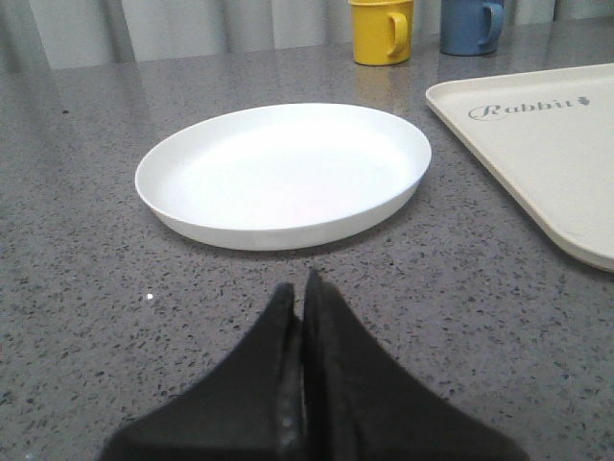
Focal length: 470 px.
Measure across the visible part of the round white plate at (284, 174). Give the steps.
Real span ≈ 16.9 cm
Edges: (137, 192), (428, 162)
Span in the image = sqrt((428 - 137)^2 + (192 - 162)^2) = 293 px
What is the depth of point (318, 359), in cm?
9.0
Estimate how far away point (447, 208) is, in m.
0.27
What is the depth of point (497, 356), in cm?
17.3
